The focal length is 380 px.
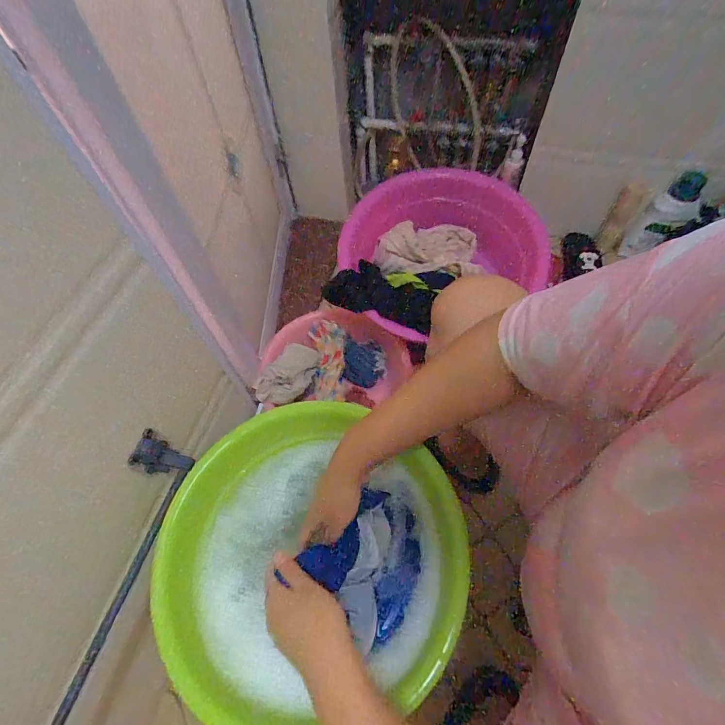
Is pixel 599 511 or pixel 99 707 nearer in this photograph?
pixel 599 511

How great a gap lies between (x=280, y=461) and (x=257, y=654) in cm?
20.9

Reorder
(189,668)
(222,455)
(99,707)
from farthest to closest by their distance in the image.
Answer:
(99,707) > (222,455) > (189,668)

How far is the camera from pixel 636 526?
39.0cm

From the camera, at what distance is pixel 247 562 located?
0.46 m

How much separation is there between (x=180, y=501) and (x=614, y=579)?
1.604 feet

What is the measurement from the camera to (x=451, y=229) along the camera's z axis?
910 mm

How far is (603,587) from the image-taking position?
0.39 meters

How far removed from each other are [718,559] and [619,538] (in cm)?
7.6

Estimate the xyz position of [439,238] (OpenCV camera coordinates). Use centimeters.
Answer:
(17.8, -28.4, 86.8)

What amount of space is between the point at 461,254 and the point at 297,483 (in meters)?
0.62

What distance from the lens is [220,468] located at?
0.49m

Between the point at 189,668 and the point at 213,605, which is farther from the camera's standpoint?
the point at 213,605

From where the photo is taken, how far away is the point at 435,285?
0.85 metres

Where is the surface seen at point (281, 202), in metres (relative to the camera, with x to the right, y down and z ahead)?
(-0.172, -0.340, 0.804)

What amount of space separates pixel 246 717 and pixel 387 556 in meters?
0.20

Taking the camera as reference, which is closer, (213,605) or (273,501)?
(213,605)

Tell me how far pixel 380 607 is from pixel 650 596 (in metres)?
0.27

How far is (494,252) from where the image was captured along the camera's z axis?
835mm

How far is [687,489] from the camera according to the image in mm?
379

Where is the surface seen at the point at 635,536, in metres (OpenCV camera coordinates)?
(0.280, 0.178, 0.388)

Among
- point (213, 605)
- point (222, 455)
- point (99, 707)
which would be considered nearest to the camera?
point (213, 605)

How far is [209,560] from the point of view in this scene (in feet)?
1.48
